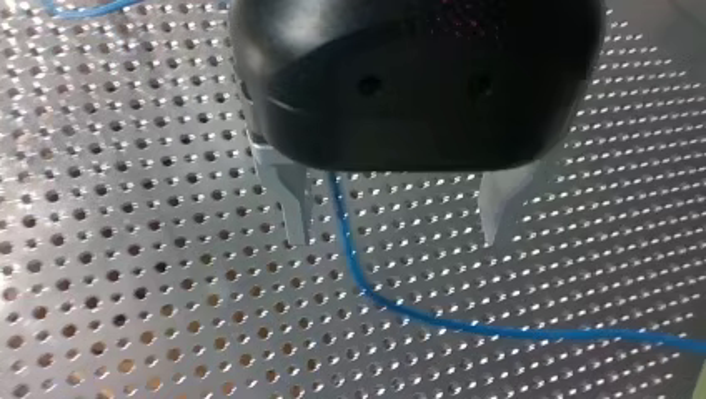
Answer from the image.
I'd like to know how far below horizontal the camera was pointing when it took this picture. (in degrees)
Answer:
69 degrees
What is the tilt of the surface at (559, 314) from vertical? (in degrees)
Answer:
90 degrees
